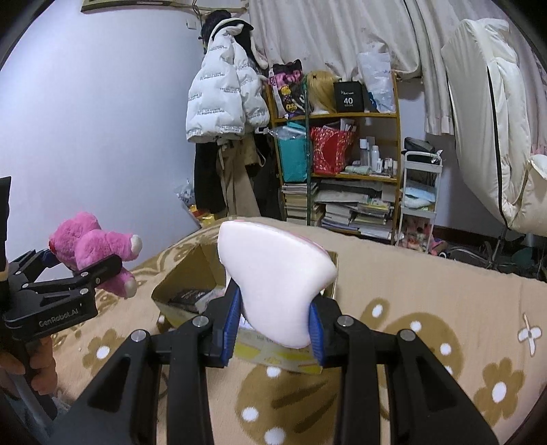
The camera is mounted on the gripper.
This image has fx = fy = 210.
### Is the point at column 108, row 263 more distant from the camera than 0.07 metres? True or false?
True

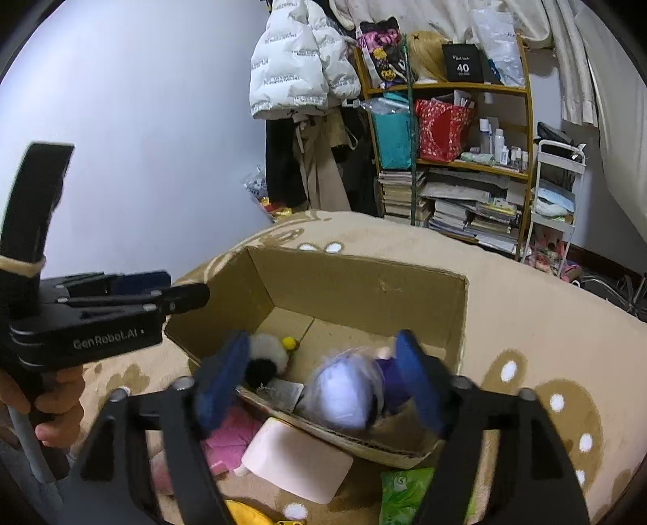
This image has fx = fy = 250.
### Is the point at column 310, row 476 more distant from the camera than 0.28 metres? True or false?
False

